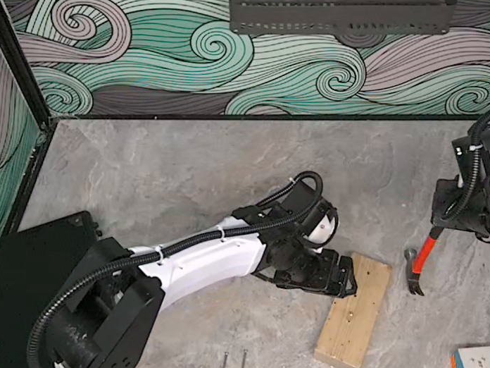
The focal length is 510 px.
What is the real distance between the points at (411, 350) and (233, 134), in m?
0.606
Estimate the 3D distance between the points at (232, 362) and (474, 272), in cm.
48.4
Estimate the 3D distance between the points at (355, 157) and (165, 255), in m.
0.699
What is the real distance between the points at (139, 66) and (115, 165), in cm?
23.3
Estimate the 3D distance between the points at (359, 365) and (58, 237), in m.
0.602
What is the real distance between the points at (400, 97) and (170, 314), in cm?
73.4
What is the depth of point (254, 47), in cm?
114.0
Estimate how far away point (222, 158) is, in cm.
115.6
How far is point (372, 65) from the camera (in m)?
1.179
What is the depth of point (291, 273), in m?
0.763
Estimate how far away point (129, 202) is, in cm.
108.0
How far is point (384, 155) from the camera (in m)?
1.171
